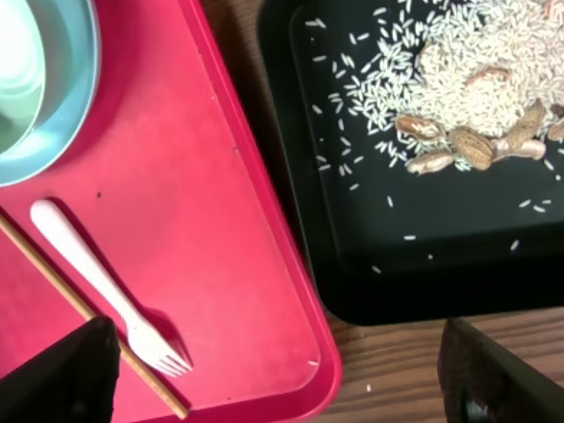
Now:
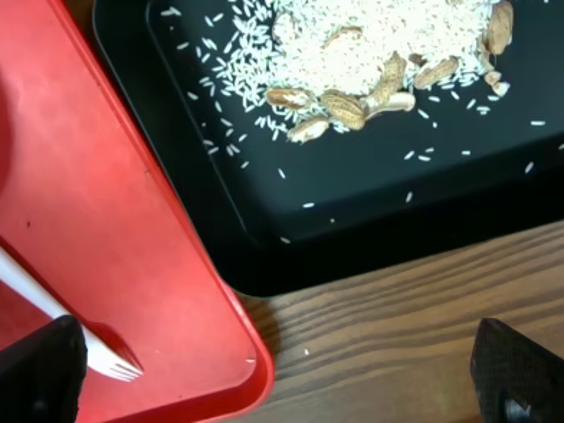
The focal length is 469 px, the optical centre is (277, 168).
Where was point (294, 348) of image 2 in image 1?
[356, 383]
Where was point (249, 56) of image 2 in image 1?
[386, 80]
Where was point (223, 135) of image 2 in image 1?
[339, 154]
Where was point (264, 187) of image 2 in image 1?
[368, 212]
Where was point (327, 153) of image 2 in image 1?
[443, 188]
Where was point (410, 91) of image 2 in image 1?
[542, 140]
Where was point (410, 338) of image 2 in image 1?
hidden
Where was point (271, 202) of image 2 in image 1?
[371, 228]
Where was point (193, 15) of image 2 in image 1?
[338, 30]
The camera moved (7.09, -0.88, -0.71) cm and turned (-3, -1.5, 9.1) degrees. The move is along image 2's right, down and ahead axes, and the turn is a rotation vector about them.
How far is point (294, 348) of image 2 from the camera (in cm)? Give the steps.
Match in image 1: (356, 383)
Lens distortion: small
Corrected for the turn = (356, 383) rotated by (3, 1.5, -9.1) degrees = (397, 339)
Disparity in x = 397 - 294 = 103 px
Pixels from centre = 397 - 277 = 120 px
Depth = (focal length * move right - pixels from centre * move ahead) / disparity = (469 * 7.09 - 120 * (-0.71)) / 103 = (3325.21 - (-85.2)) / 103 = 3410.41 / 103 = 33.1 cm
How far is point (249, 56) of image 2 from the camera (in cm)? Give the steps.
Match in image 1: (386, 80)
Lens distortion: small
Corrected for the turn = (386, 80) rotated by (3, 1.5, -9.1) degrees = (383, 36)
Disparity in x = 383 - 249 = 134 px
Pixels from centre = 383 - 277 = 106 px
Depth = (focal length * move right - pixels from centre * move ahead) / disparity = (469 * 7.09 - 106 * (-0.71)) / 134 = (3325.21 - (-75.26)) / 134 = 3400.47 / 134 = 25.4 cm
